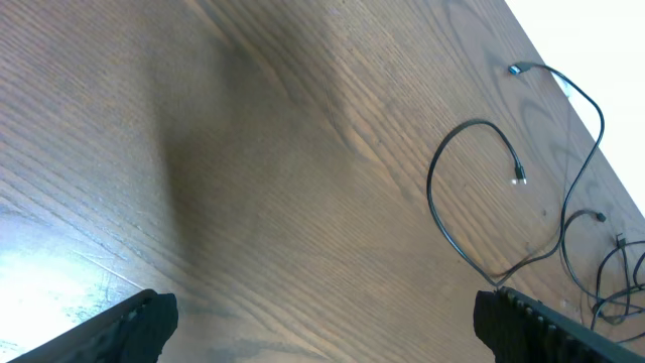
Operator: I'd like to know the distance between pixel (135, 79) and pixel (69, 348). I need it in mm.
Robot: Close to 223 millimeters.
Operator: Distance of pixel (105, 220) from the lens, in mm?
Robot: Roughly 225 millimeters.
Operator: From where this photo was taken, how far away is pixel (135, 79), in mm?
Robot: Depth: 234 millimeters.
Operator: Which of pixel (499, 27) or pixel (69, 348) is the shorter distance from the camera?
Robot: Pixel (69, 348), by the look of it.
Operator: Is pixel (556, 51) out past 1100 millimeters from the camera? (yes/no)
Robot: no
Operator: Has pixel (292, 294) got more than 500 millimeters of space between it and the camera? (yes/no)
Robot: no
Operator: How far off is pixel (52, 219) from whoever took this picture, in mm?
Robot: Pixel (52, 219) sits about 210 millimeters away.
